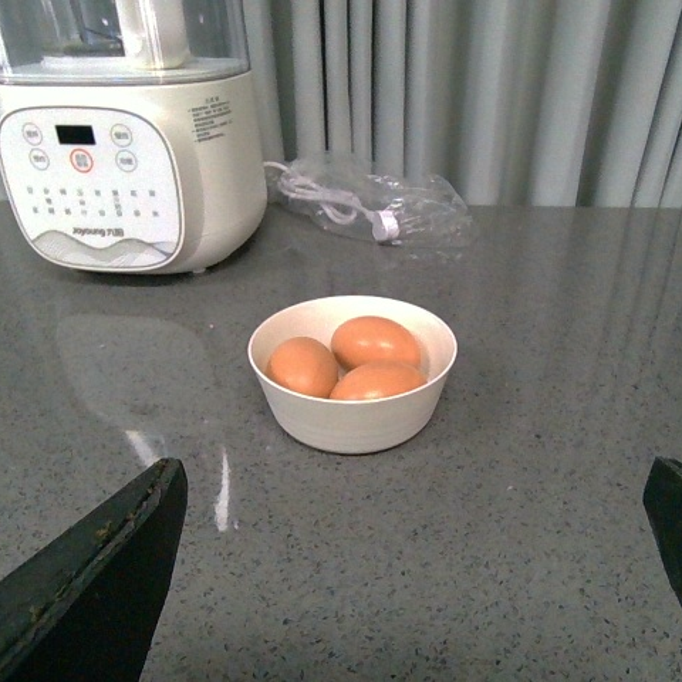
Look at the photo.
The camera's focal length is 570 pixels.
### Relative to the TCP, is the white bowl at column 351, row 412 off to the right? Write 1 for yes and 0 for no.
0

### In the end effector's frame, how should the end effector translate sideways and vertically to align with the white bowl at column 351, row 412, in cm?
Left 1.3 cm and down 10.0 cm.

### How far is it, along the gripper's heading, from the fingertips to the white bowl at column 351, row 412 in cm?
Approximately 15.3 cm.

